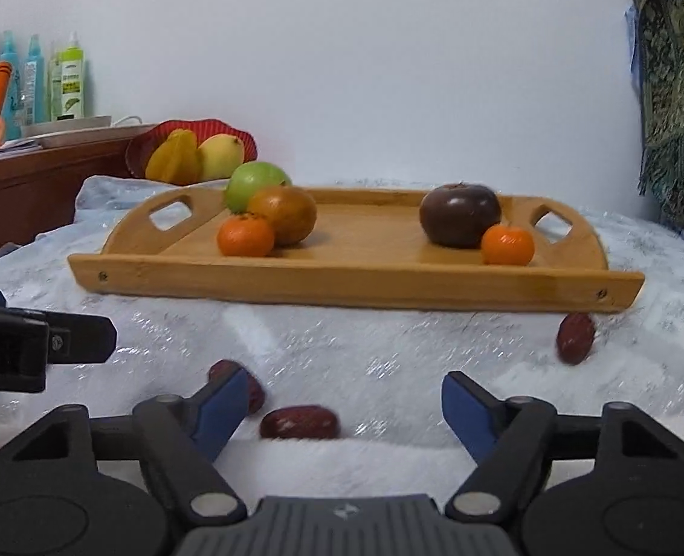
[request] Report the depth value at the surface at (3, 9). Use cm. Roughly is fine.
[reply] About 79 centimeters from the camera.
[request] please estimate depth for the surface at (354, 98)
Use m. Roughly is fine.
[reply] The depth is 0.77 meters.
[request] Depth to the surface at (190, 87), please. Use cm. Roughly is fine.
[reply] Its depth is about 80 centimeters.
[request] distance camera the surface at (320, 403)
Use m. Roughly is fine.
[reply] 0.19 meters or so.
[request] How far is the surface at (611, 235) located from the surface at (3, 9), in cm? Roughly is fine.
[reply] About 143 centimeters, straight-line.
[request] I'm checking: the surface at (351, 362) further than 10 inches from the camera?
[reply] nope
